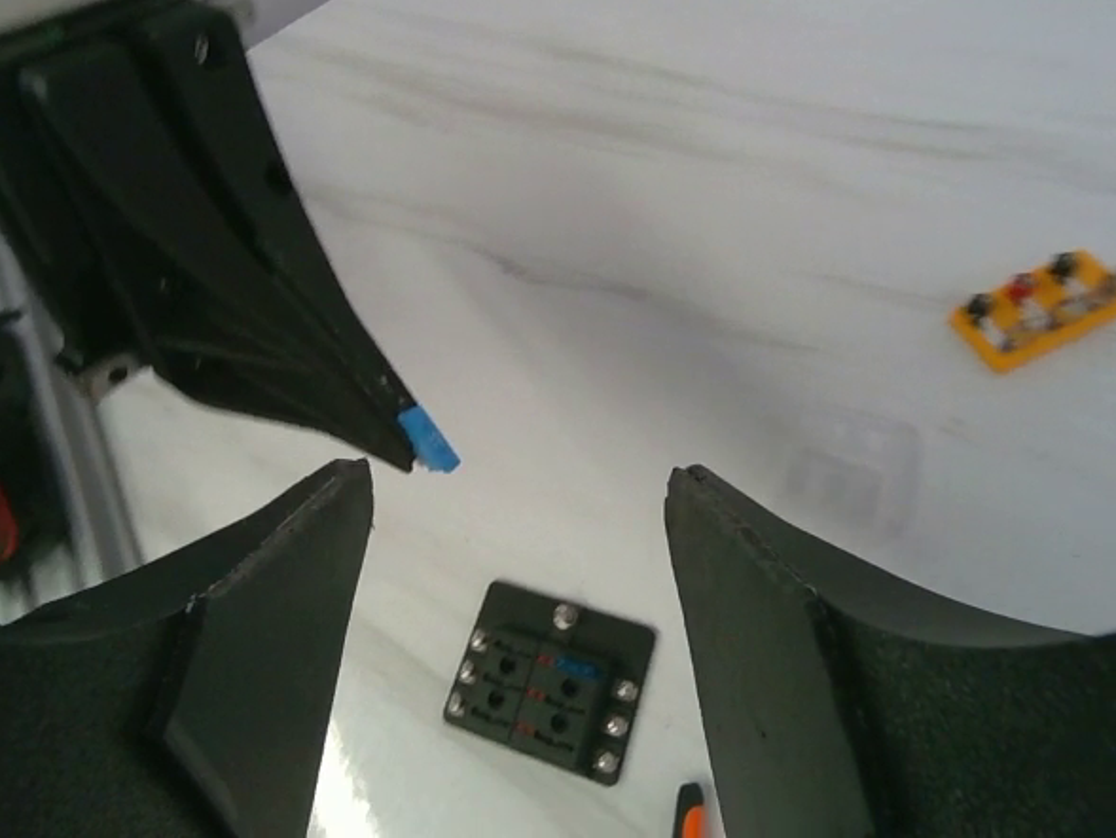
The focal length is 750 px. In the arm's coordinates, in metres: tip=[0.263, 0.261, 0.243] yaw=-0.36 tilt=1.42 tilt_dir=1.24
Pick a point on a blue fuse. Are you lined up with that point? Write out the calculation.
Blue fuse: at (432, 448)
Going straight down, the gripper lands at: (623, 677)
Offset right in the picture ≈ -0.030 m
Offset up in the picture ≈ 0.027 m
Picture right, in the arm's axes = (cos(yaw), sin(yaw)) = (cos(-0.36), sin(-0.36)) = (0.936, -0.352)
Picture up, in the arm's axes = (-sin(yaw), cos(yaw)) = (0.352, 0.936)
Move = offset right × picture right + offset up × picture up = -0.030 × (0.936, -0.352) + 0.027 × (0.352, 0.936) = (-0.019, 0.036) m
New position = tip + move = (0.263, 0.261) + (-0.019, 0.036) = (0.244, 0.297) m
Length of the move = √((-0.019)² + 0.036²) = 0.041 m
Lined up (within 0.02 m)? 0.041 ≥ 0.02, so no
